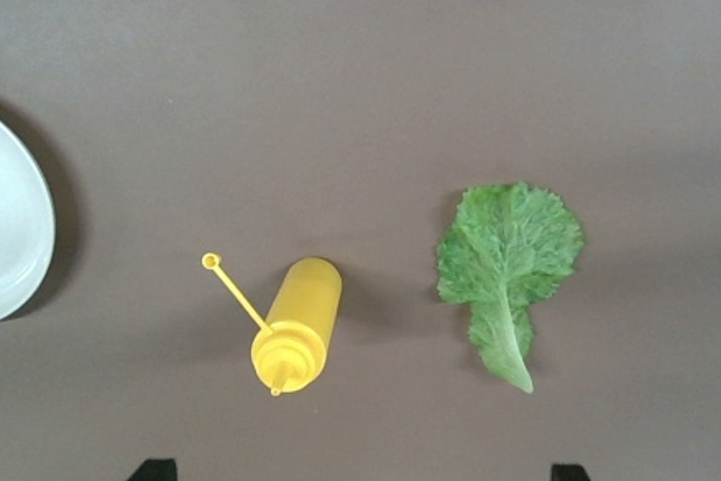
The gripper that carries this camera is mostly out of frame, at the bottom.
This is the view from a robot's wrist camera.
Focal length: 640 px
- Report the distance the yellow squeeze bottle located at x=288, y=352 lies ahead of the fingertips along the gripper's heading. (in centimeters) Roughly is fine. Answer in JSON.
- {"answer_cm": 22}
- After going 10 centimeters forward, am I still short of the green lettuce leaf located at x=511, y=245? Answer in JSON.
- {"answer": true}
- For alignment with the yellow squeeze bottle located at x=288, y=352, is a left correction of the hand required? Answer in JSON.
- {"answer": true}
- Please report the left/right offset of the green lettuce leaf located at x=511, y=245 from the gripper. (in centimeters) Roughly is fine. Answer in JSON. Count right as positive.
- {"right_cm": 9}
